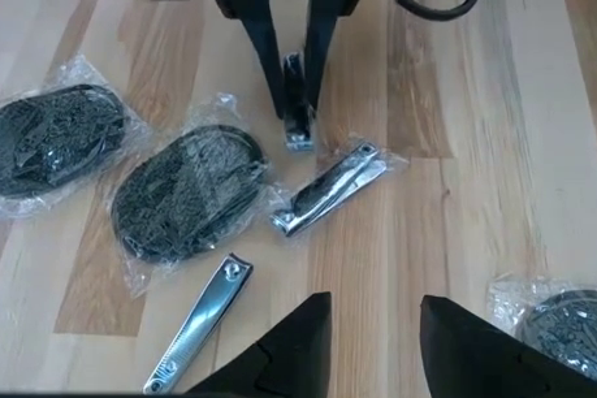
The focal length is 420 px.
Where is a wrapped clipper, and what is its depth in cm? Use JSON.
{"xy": [327, 189], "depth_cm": 24.7}
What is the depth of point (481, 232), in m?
0.241
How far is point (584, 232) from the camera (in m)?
0.239
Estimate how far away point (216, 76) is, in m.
0.291
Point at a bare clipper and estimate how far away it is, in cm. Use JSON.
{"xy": [199, 324], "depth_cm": 21.4}
